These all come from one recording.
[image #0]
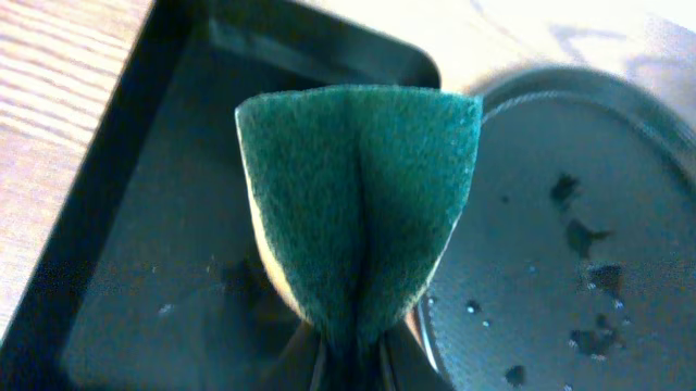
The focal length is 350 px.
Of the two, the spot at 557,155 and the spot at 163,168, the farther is the spot at 557,155.
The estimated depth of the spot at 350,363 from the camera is 7.5 centimetres.
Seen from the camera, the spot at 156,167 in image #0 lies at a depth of 22.4 centimetres.
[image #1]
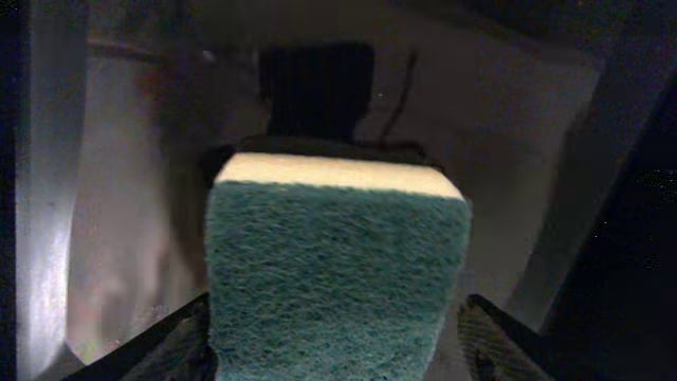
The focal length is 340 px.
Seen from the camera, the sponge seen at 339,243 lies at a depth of 7.6 centimetres.
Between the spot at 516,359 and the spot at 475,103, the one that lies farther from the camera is the spot at 475,103.
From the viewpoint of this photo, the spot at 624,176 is 10.8 centimetres away.
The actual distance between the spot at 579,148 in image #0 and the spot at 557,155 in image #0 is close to 2.9 centimetres.
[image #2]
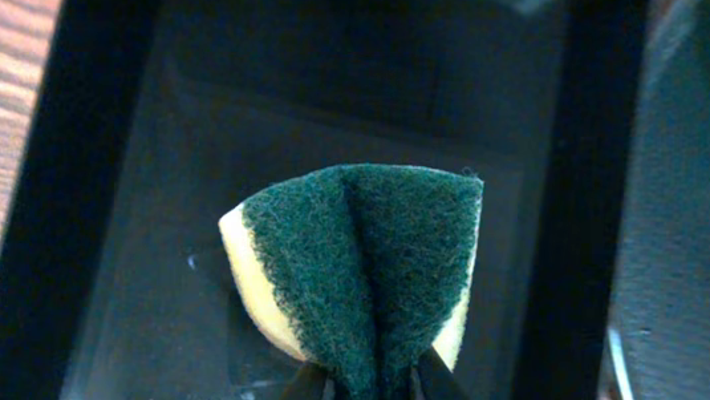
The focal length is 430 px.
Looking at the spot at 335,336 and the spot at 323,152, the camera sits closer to the spot at 335,336.
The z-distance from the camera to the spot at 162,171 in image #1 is 9.6 centimetres.
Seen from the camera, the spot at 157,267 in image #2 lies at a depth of 16.4 centimetres.
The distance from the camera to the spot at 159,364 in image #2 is 16.2 centimetres.
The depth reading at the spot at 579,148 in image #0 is 32.6 centimetres.
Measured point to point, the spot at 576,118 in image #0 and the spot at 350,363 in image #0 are 35.2 centimetres apart.
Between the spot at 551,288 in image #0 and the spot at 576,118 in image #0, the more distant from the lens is the spot at 576,118 in image #0.
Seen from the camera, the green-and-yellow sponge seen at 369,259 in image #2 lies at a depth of 8.9 centimetres.
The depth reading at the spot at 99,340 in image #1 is 11.1 centimetres.
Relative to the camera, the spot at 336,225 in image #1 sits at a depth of 7.5 centimetres.
